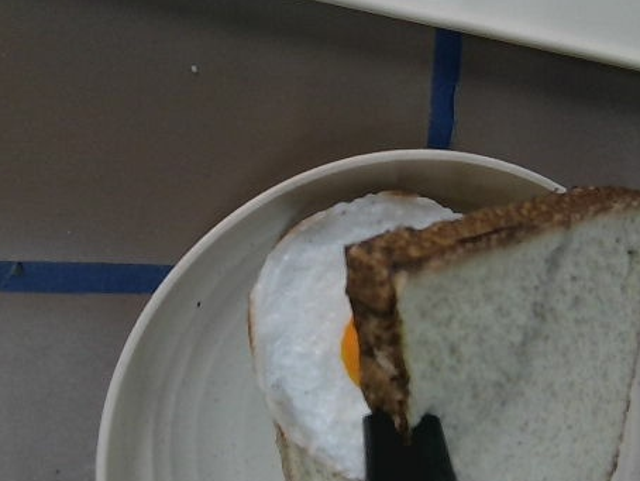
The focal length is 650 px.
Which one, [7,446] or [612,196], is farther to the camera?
[7,446]

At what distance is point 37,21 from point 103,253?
0.08m

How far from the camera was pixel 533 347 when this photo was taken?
0.17 m

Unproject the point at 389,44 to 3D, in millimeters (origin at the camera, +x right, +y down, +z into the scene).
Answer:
(24, -68, 222)

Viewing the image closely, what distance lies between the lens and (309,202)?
0.671 feet

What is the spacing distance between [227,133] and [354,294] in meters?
0.09

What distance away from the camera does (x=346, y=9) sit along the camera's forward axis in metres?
0.22

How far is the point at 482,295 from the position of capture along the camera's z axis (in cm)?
15.3

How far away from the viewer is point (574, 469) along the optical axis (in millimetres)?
190

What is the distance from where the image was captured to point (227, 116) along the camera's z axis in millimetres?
217

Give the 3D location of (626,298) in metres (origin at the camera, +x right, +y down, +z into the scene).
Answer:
(0.087, 0.017, 0.181)

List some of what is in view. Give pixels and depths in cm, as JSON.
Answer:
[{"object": "round cream plate", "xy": [167, 402], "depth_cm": 21.0}, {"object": "fried egg", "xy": [300, 319], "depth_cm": 19.9}, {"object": "bread", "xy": [533, 333], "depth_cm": 16.5}]

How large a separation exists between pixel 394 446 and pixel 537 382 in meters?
0.05

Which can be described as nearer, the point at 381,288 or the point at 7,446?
the point at 381,288

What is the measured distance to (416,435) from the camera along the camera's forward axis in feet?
0.48

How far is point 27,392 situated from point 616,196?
191 mm

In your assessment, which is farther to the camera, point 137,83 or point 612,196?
point 137,83

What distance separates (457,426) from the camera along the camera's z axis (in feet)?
0.52
